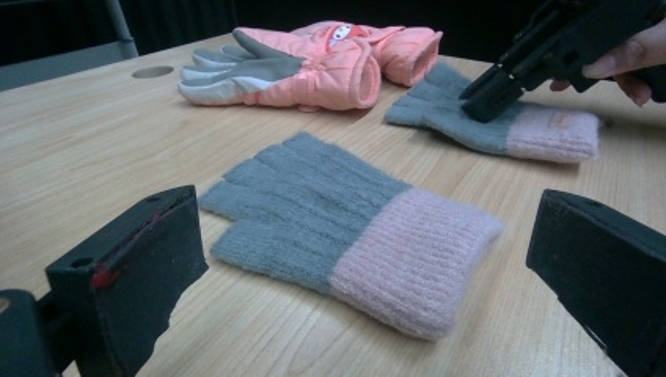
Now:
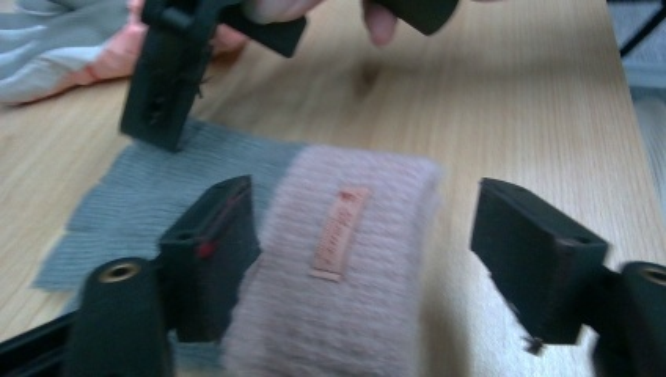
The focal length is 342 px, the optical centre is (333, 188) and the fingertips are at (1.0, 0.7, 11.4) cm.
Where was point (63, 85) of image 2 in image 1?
[234, 100]
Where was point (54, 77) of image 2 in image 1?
[232, 93]
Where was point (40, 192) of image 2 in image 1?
[199, 156]
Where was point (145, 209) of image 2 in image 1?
[282, 184]
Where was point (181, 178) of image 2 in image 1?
[311, 173]
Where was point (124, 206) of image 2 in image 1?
[267, 178]
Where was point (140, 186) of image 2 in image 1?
[280, 170]
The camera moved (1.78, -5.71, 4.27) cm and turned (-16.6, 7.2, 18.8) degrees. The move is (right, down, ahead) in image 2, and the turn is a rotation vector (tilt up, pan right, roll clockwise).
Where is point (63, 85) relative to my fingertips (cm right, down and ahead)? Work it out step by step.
Match in image 1: (234, 100)
Lens distortion: small
Corrected for the turn = (234, 100) rotated by (16.6, -7.2, -18.8) degrees = (126, 29)
Disparity in x = 126 - 63 = 63 px
Pixels from centre = 126 - 333 = -207 px
Depth = (focal length · move right - pixels from centre · move ahead) / disparity = (342 · 1.78 - (-207) · 4.27) / 63 = (608.76 - (-883.89)) / 63 = 1492.65 / 63 = 23.7 cm
Right of the camera ≈ -18.9 cm
Down from the camera ≈ -7.2 cm
Offset = (right, down, depth) - fingertips = (-18.9, -7.2, 23.7) - (1.0, 0.7, 11.4) = (-19.9, -7.9, 12.3) cm
Would closing now pinch that exact spot? no
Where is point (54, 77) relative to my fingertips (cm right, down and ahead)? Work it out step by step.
Match in image 1: (232, 93)
Lens distortion: small
Corrected for the turn = (232, 93) rotated by (16.6, -7.2, -18.8) degrees = (119, 21)
Disparity in x = 119 - 54 = 65 px
Pixels from centre = 119 - 333 = -214 px
Depth = (focal length · move right - pixels from centre · move ahead) / disparity = (342 · 1.78 - (-214) · 4.27) / 65 = (608.76 - (-913.78)) / 65 = 1522.54 / 65 = 23.4 cm
Right of the camera ≈ -19.3 cm
Down from the camera ≈ -7.7 cm
Offset = (right, down, depth) - fingertips = (-19.3, -7.7, 23.4) - (1.0, 0.7, 11.4) = (-20.3, -8.4, 12.0) cm
Would closing now pinch that exact spot? no
